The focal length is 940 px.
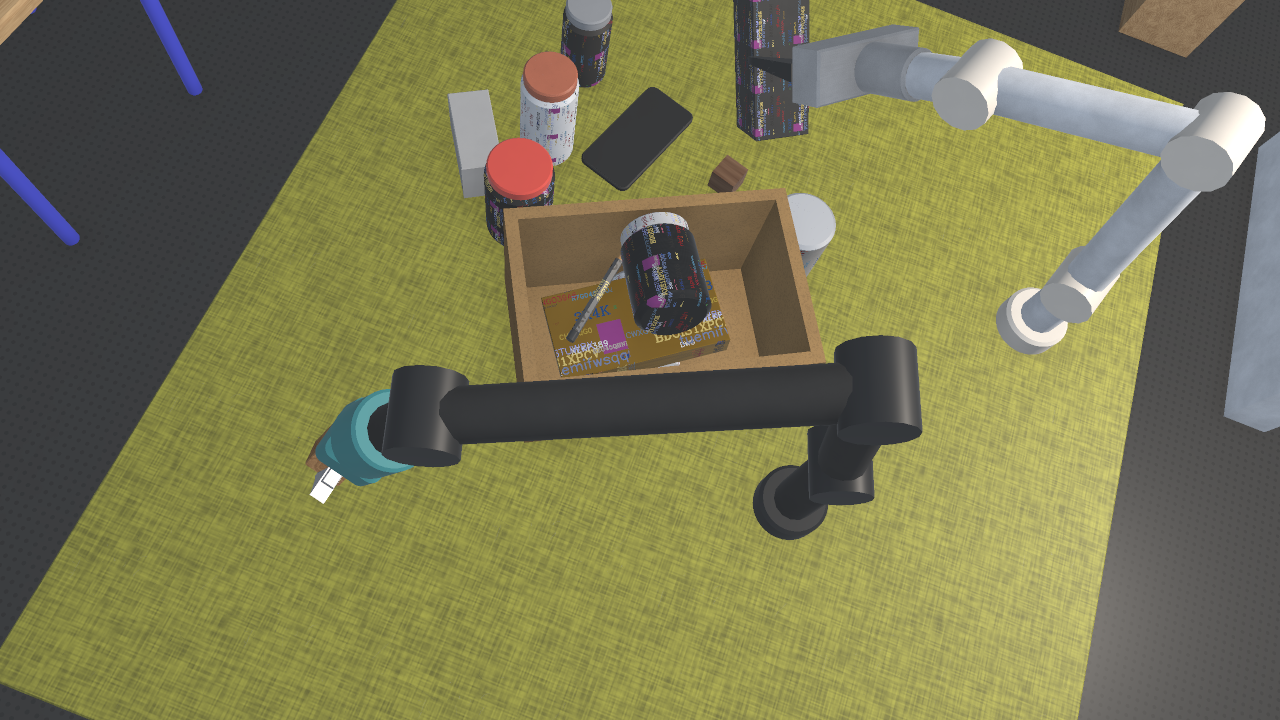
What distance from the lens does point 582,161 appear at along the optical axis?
1.18m

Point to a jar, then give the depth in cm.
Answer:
(587, 38), 112.5 cm

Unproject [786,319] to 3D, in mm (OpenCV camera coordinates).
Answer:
(157, -43, 1003)

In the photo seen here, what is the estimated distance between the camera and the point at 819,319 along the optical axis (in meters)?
1.15

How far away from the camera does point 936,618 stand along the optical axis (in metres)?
1.03

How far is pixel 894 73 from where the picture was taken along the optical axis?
0.96 m

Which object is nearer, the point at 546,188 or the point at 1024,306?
the point at 546,188

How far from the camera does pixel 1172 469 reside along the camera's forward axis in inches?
72.59

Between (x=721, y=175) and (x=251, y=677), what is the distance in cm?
76.3

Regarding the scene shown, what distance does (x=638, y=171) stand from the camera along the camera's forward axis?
117.7 cm

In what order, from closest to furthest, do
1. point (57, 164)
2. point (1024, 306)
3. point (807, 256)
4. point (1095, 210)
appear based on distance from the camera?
point (807, 256) → point (1024, 306) → point (1095, 210) → point (57, 164)

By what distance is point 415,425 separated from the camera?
69.8 centimetres

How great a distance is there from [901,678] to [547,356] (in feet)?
1.72

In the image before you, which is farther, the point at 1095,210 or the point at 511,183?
the point at 1095,210

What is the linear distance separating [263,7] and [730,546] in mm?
1584

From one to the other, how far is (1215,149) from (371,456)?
0.76 metres

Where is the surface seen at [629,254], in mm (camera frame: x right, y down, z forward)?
(-11, -107, 951)

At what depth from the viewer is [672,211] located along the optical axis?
3.237 ft
